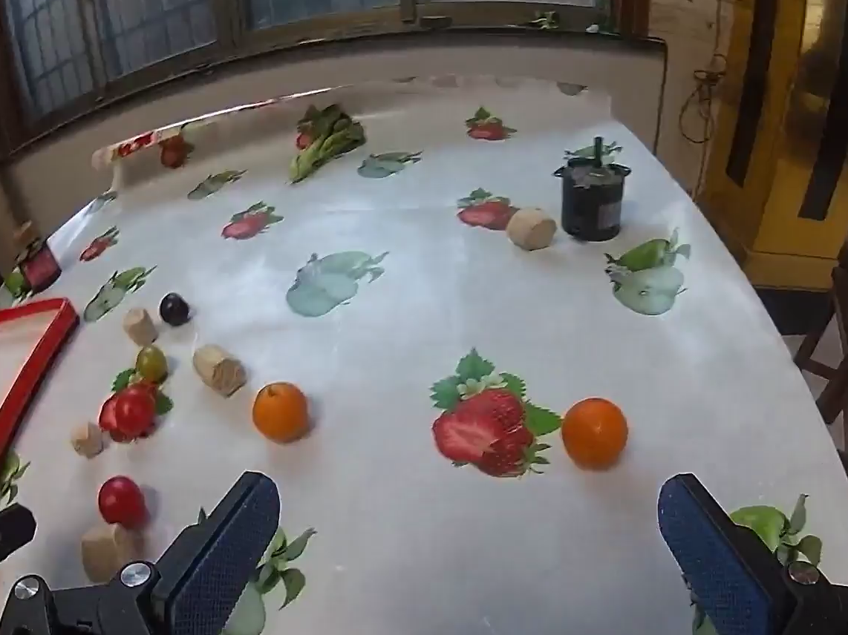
<question>Suppose the arm on whichever side of the frame is closer handles the red tomato @ <122, 501>. Is that the right-side arm?
A: yes B: no</question>
<answer>B</answer>
<question>To shove the red tomato @ <122, 501> toward the middle of the image, which side of it do you press on, right or left?
A: right B: left</question>
<answer>B</answer>
